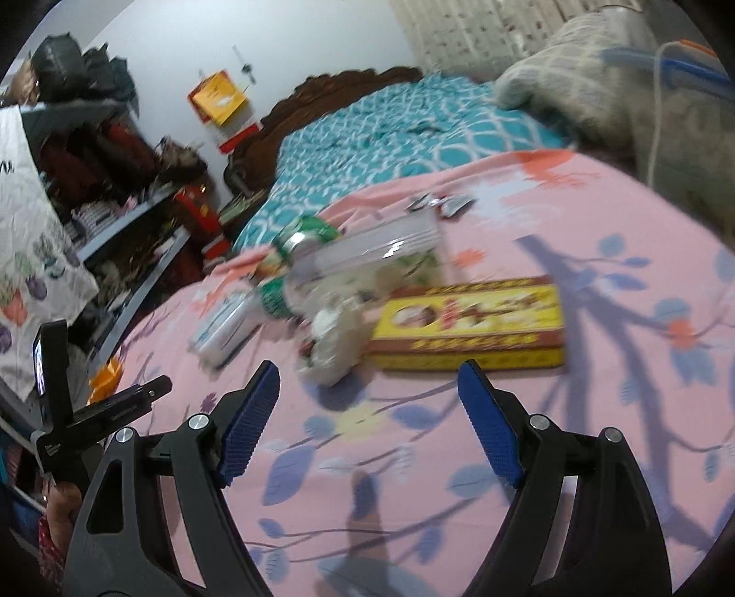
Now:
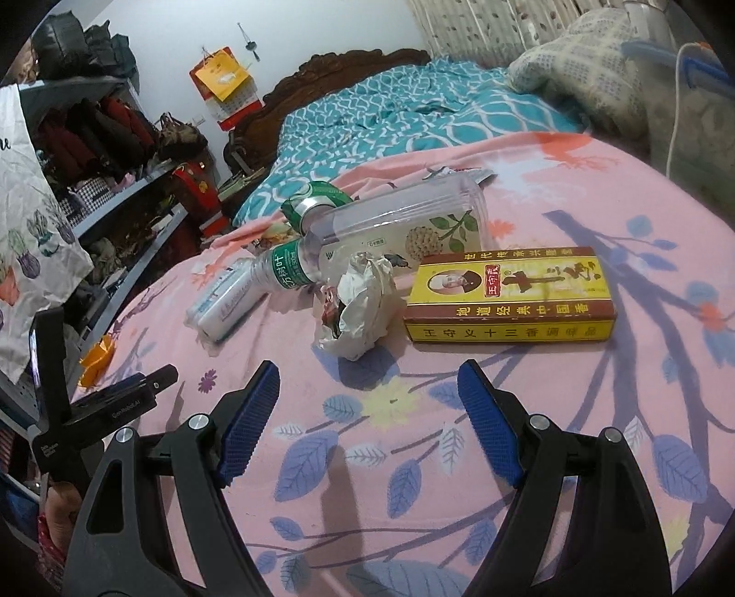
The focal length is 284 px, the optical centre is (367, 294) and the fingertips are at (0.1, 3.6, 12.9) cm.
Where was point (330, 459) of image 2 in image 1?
[308, 470]
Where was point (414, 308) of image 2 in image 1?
[378, 341]
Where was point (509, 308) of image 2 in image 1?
[461, 340]
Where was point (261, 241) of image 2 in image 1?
[255, 274]
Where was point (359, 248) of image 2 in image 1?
[334, 287]
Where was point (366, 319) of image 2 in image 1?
[337, 352]
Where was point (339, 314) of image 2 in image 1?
[311, 349]
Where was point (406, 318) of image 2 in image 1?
[372, 350]
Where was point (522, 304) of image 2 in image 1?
[473, 336]
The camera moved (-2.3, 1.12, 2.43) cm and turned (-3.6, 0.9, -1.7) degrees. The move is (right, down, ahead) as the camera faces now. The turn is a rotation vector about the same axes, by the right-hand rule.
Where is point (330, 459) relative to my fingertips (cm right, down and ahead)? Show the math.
Same point in image 1: (308, 470)
Lens distortion: too large to triangulate
Depth: about 13.4 cm
Right of the camera: about -2.0 cm
Down from the camera: about 9.0 cm
From the fingertips = (right, down, depth) - fingertips = (-2.0, 9.0, 13.4) - (0.1, 3.6, 12.9) = (-2.1, 5.4, 0.5) cm
Between the fingers? no
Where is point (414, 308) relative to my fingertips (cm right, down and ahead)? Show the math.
Same point in image 1: (378, 341)
Lens distortion: small
With the camera's turn undone = (378, 341) rotated by (3.6, -0.9, 1.7) degrees = (372, 323)
Shift in x = 372 - 414 = -42 px
Pixels from centre = 372 - 367 = 5 px
Depth = (focal length * move right - pixels from centre * move ahead) / shift = (284 * (-2.3) - 5 * 2.43) / (-42) = (-653.2 - 12.15) / (-42) = -665.35 / (-42) = 15.8 cm
Right of the camera = (x - centre x) * depth / focal length = (414 - 367) * 15.8 / 284 = 2.6 cm
Down from the camera = (y - centre y) * depth / focal length = (308 - 294) * 15.8 / 284 = 0.8 cm
From the fingertips = (right, down, depth) - fingertips = (2.6, 0.8, 15.8) - (0.1, 3.6, 12.9) = (2.5, -2.8, 2.9) cm
Between the fingers? no
